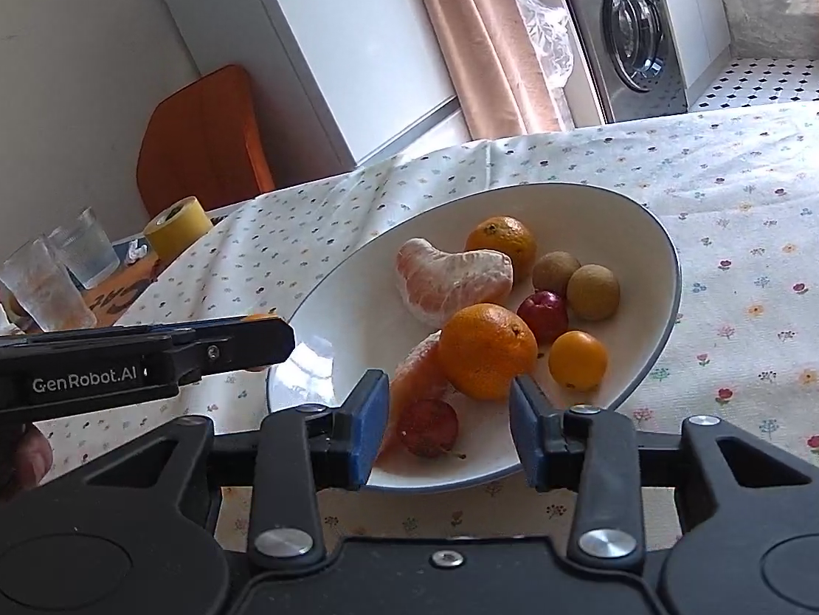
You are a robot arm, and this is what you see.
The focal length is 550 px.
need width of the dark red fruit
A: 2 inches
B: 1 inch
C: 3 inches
B
